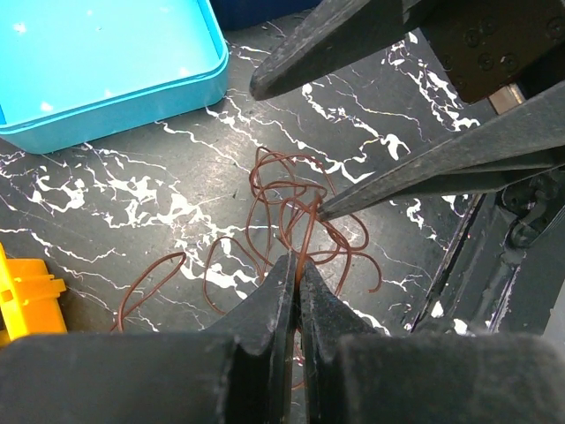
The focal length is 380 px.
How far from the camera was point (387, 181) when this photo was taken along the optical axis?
0.111 meters

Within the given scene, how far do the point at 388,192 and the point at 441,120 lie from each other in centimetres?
31.4

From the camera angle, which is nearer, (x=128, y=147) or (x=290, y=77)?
(x=290, y=77)

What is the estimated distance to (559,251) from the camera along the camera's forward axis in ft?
1.260

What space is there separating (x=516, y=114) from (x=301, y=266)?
7.5 centimetres

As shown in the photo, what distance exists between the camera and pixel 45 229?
1.043ft

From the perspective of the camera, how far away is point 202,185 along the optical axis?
13.40 inches

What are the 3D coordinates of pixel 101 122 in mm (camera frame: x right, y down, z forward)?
(-142, -71, 307)

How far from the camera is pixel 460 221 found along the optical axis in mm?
373

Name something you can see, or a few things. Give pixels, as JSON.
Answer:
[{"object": "brown cable", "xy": [297, 199]}]

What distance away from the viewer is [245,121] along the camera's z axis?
353 mm

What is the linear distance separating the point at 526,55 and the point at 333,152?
0.802 feet

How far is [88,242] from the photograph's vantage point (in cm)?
32.1

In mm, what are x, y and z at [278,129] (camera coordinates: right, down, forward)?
(-3, -77, 357)

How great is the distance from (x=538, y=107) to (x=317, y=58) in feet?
0.212

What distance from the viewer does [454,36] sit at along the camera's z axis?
0.459ft

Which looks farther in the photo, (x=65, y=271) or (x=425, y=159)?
(x=65, y=271)

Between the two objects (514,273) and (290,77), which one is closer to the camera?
(290,77)
